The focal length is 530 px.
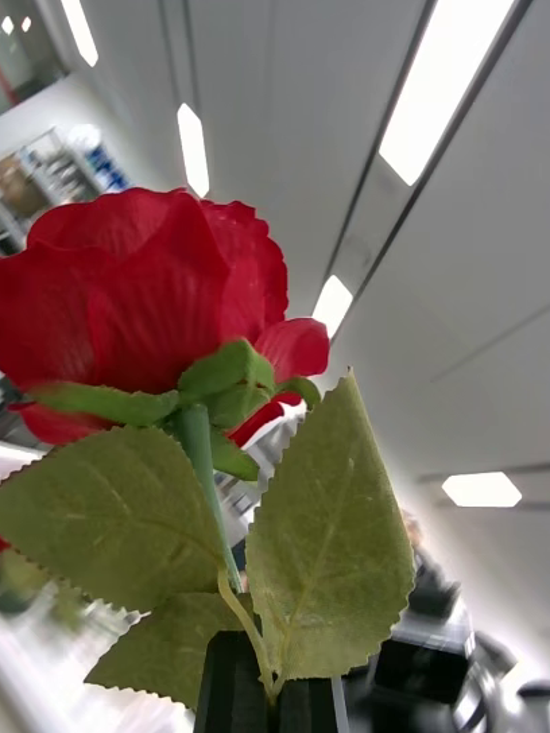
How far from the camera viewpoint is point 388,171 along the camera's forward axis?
303.8 centimetres

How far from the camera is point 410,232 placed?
3.25 metres

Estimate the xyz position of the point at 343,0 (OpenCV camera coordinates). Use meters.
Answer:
(0.320, -1.728, 2.521)

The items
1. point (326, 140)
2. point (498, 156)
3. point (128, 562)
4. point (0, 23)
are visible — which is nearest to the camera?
point (128, 562)

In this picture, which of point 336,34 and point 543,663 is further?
point 543,663

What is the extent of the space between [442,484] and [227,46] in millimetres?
4391

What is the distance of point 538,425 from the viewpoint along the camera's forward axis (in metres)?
3.44

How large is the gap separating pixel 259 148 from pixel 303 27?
4.288 feet

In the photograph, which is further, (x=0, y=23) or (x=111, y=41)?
(x=0, y=23)

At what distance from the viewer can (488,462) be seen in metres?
4.37

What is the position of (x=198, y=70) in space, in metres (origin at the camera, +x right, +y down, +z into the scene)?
(-0.585, -2.273, 4.100)

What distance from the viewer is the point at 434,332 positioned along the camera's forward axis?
3.77 m

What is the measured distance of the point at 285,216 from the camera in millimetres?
4525

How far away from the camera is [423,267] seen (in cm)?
337.2

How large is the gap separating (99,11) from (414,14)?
3909 millimetres

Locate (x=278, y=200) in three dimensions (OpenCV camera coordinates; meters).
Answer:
(0.027, -1.382, 4.432)

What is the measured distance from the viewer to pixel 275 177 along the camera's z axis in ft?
13.82

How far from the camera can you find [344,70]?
2810 mm

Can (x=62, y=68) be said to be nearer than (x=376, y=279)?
No

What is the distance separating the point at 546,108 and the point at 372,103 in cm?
101.4

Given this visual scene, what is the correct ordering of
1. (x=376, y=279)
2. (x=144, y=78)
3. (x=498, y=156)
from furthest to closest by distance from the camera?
1. (x=144, y=78)
2. (x=376, y=279)
3. (x=498, y=156)

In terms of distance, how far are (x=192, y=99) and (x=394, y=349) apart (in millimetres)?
2734

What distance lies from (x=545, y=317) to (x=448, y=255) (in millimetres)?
652
